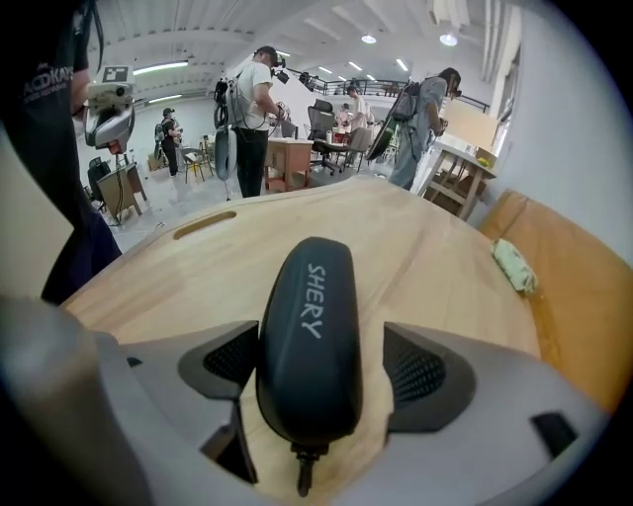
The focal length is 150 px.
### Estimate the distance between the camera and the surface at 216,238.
It's 20.3 cm away.

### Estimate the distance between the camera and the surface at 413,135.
It's 86.2 cm away.

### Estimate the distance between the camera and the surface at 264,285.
It's 16.0 cm away.

